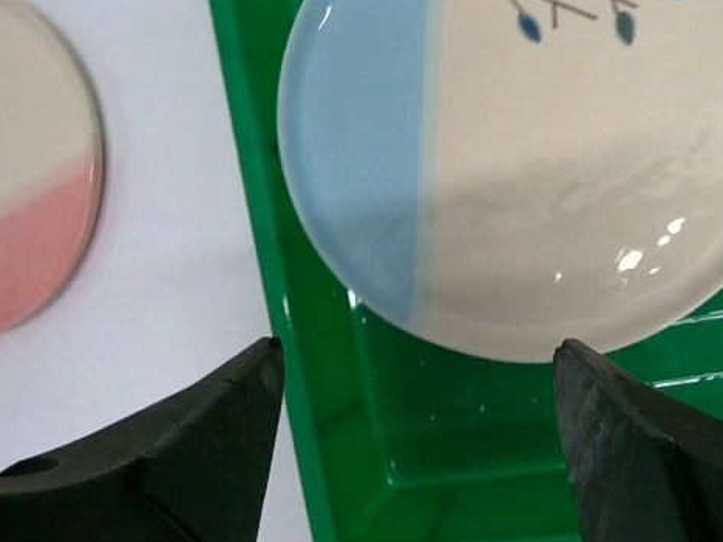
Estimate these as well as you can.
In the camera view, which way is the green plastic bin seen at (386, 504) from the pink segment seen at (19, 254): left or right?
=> right
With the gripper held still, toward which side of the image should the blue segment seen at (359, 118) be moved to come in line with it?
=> right
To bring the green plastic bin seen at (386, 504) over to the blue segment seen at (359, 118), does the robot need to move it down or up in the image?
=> up
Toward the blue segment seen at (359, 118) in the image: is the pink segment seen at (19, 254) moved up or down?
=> up
